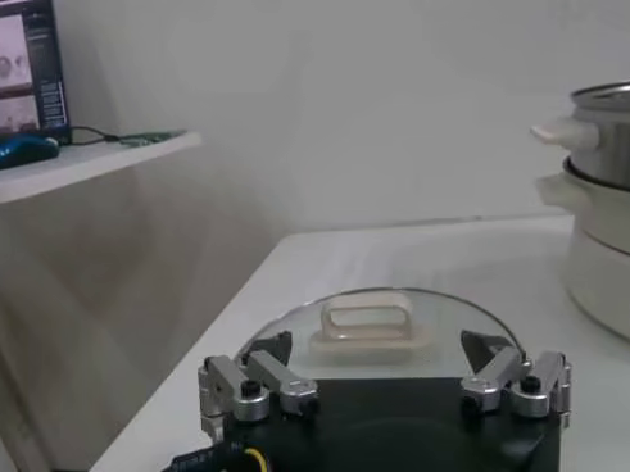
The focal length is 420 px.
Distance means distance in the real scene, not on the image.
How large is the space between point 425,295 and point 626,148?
0.264 m

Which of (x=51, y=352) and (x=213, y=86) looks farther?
(x=51, y=352)

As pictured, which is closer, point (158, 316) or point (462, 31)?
point (462, 31)

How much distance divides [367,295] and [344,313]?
0.114ft

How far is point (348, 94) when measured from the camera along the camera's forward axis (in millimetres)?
711

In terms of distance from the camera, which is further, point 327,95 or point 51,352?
point 51,352

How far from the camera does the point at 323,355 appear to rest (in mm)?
429

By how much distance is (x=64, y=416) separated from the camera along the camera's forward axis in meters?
1.157

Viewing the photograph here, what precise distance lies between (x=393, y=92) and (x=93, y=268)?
73.4cm

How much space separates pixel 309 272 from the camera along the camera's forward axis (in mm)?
635

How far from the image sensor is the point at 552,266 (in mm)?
527

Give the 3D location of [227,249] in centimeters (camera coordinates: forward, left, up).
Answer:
(86.8, 17.3, -2.7)

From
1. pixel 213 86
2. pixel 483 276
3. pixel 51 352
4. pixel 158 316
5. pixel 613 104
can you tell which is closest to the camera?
pixel 613 104

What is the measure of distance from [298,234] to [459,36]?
1.424 feet

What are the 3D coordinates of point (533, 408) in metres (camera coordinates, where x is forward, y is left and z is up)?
(0.146, -0.080, -0.063)

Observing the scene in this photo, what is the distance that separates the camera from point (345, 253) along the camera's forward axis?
2.245ft

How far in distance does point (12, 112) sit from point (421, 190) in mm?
738

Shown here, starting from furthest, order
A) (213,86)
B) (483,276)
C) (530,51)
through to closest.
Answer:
(213,86)
(530,51)
(483,276)

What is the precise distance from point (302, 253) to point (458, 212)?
0.942ft

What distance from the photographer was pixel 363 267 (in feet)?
2.030

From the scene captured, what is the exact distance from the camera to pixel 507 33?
2.039ft

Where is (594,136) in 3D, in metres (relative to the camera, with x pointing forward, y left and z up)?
(0.346, -0.245, 0.087)

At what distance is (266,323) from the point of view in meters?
0.510
